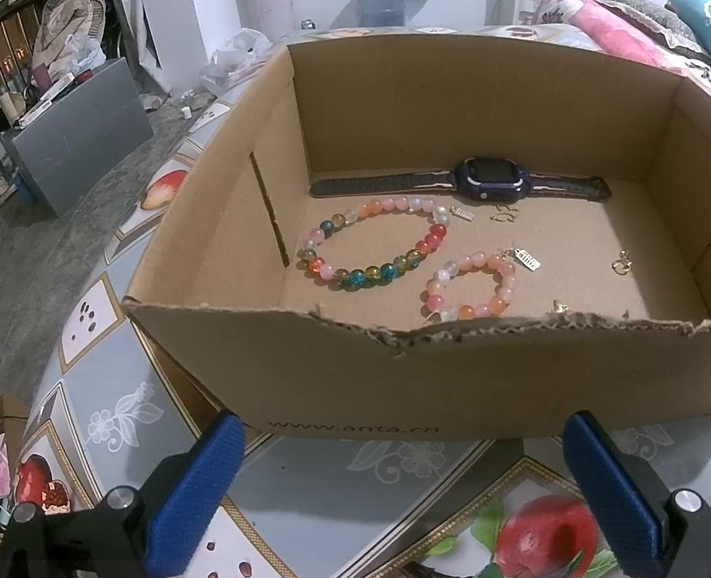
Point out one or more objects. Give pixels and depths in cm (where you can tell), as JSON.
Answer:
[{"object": "small pink bracelet", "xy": [474, 288]}, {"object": "cardboard box", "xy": [464, 384], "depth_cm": 11.6}]

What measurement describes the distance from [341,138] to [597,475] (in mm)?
276

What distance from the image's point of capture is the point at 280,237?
9.33 inches

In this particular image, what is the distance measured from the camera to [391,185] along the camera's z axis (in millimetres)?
289

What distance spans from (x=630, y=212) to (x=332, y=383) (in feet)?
0.894

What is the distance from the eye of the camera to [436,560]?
14.3cm

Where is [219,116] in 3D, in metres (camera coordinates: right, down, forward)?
(-0.164, -0.202, 0.417)

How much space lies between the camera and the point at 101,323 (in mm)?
250

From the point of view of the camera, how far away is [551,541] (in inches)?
5.42

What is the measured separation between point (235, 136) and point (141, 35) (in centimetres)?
198.3

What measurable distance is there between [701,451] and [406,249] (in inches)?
8.75

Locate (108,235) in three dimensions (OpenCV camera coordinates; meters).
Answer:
(-0.810, -0.182, 1.105)

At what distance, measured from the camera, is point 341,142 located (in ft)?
0.953

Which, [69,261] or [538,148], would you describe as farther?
[69,261]

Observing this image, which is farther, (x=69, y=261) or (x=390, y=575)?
(x=69, y=261)

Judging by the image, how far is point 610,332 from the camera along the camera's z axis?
0.084 meters

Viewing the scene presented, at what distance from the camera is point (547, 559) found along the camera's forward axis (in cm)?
13.4

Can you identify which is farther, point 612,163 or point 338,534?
point 612,163
